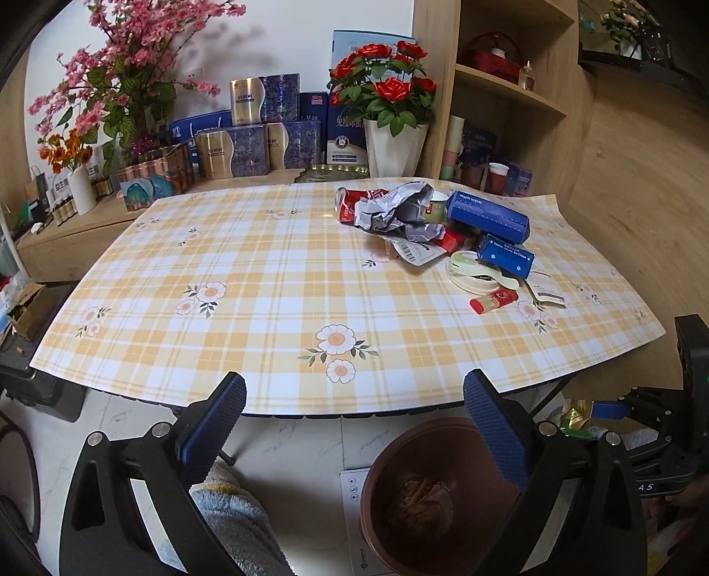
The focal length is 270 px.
What margin of depth does the surface at 525,110 have over the surface at 541,361? Answer in centimetres. Just the number.
41.4
how about the surface at 363,290, is it farther than 25 cm from the camera
yes
Is the surface at 387,121 at less than 66 cm from the camera?
yes
how far apart the surface at 500,271 and the surface at 291,383
Answer in centimetres. Just the number.
32.2
What's the z-distance of the surface at 363,478 from the camera? Answer in centimetres. Just the number.
51.0
How distant is the surface at 541,361 from the surface at 525,110? Answer in centimetres. Just the number.
94.9
Please tell me the depth of the surface at 500,271 as seen from the camera. Answer in centimetres. Just the number.
36.0
